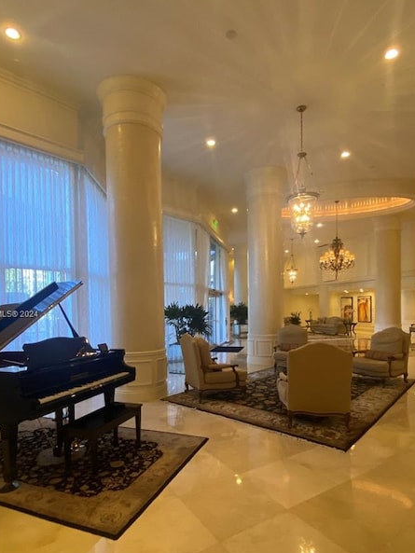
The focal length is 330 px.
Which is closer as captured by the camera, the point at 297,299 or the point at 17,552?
the point at 17,552

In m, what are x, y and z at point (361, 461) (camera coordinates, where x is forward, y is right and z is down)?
(2.73, 1.39, 1.67)

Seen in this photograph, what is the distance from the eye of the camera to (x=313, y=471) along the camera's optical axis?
2573mm

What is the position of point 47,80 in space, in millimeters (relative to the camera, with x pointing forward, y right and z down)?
(4945, -2202, -2636)

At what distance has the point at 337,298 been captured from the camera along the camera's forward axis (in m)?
16.6

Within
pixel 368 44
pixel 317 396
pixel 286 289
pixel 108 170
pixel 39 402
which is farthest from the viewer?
pixel 286 289

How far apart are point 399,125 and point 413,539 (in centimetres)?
636

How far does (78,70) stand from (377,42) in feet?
12.3

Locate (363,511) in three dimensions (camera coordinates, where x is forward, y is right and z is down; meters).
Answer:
(2.03, 1.07, 1.61)

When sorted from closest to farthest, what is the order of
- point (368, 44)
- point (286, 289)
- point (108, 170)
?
point (368, 44) → point (108, 170) → point (286, 289)

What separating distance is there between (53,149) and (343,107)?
14.8 ft

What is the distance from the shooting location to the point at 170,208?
8012 millimetres

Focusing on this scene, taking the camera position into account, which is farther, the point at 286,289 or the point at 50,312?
the point at 286,289

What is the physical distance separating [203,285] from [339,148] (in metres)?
4.59

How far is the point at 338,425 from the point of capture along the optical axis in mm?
3552

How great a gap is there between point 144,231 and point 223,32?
8.18ft

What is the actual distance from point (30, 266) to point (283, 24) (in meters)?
4.31

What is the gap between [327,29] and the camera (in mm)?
3990

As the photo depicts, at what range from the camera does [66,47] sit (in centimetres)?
432

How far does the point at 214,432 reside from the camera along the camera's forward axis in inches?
138

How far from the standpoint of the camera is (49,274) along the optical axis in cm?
497

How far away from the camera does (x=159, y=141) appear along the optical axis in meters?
5.22

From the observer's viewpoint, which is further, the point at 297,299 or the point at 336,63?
the point at 297,299
